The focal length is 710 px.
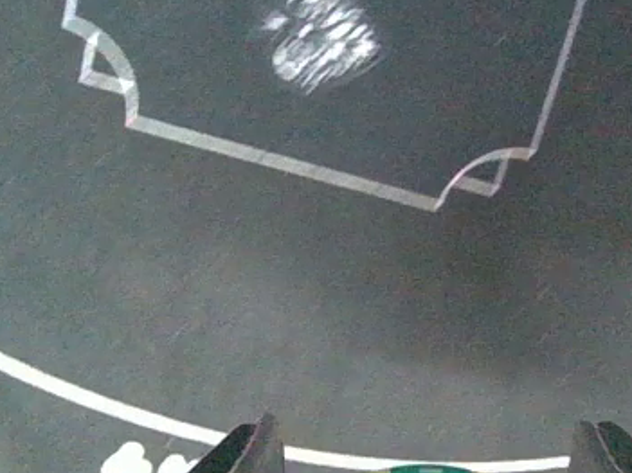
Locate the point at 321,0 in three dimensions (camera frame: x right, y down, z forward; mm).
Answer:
(1, -42, 124)

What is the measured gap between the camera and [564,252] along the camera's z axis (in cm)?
13.1

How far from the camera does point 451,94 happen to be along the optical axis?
126mm

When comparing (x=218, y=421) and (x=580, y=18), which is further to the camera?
(x=218, y=421)

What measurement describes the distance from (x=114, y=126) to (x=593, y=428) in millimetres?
96

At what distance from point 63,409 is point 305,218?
0.06 meters

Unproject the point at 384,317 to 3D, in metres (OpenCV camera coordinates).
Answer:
(0.014, 0.016, 0.137)

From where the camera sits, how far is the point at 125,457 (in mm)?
149

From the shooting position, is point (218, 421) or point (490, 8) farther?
point (218, 421)

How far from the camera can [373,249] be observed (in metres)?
0.13

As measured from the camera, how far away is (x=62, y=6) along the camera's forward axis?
0.13 m

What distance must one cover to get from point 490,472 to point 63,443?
0.09 metres

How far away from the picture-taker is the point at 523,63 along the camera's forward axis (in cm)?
12.3

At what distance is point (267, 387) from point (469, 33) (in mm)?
78

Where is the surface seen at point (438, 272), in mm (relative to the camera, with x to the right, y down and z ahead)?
(24, 7, 134)

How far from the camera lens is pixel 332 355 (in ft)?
0.46

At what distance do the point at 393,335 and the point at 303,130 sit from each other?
4.3 cm

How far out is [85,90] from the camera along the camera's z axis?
0.13 meters

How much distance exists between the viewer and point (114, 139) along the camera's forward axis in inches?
5.24

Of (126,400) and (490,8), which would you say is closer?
(490,8)
